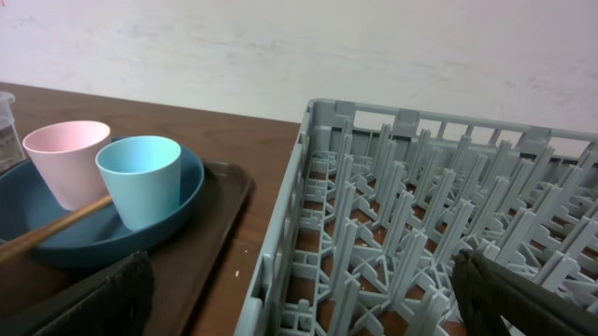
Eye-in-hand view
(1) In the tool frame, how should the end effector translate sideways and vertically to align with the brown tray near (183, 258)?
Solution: Left by 114 mm, down by 138 mm
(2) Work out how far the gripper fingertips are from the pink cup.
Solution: About 299 mm
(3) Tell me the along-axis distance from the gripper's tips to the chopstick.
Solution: About 112 mm
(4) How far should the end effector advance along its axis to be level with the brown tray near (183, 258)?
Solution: About 165 mm
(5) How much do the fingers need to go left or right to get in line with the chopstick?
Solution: Left by 208 mm
